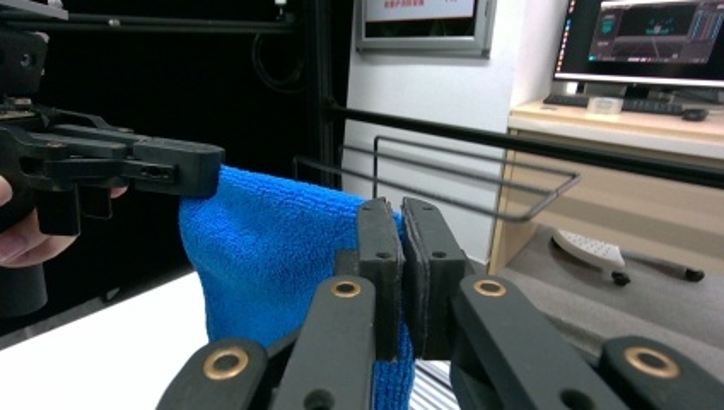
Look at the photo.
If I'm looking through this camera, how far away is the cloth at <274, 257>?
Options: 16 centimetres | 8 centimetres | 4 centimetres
16 centimetres
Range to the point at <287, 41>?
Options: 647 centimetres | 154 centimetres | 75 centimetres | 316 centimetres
154 centimetres
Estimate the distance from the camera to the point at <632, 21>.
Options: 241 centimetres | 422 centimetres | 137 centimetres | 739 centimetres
137 centimetres
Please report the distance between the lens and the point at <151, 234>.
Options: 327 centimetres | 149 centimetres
149 centimetres
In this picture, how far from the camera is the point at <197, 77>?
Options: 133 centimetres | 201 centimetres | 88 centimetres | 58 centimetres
133 centimetres
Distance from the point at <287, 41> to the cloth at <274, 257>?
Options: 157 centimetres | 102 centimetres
157 centimetres
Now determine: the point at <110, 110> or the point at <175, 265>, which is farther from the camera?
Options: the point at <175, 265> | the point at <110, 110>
the point at <175, 265>
